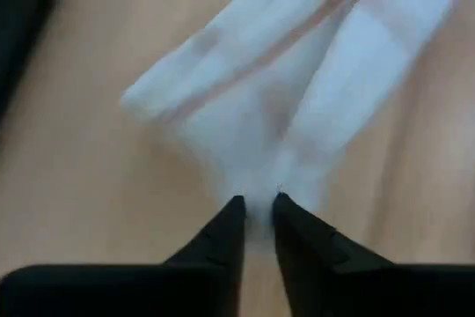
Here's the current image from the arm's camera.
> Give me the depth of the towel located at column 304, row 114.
approximately 0.150 m
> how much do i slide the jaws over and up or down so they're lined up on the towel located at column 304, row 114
0.026 m to the right; 0.027 m up
